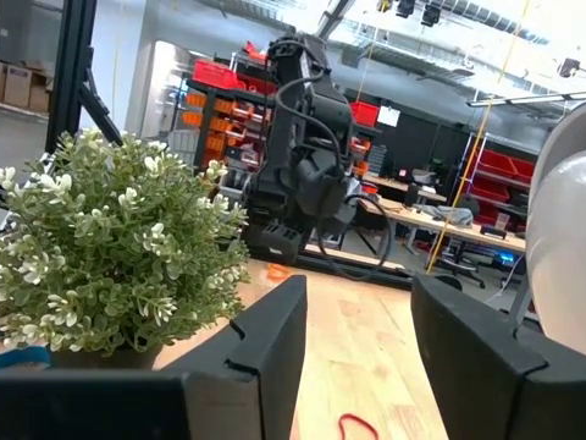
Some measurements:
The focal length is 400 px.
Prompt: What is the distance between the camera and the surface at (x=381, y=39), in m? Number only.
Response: 4.46

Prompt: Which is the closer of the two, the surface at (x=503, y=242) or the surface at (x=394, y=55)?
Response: surface at (x=503, y=242)

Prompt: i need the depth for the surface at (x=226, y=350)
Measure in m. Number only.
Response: 0.07

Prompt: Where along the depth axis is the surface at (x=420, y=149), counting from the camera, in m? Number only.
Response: 4.79

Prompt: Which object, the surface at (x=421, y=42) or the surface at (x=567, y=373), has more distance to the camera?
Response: surface at (x=421, y=42)

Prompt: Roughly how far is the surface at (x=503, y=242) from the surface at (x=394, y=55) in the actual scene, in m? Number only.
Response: 3.01

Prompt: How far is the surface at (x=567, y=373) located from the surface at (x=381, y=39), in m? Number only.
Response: 4.97

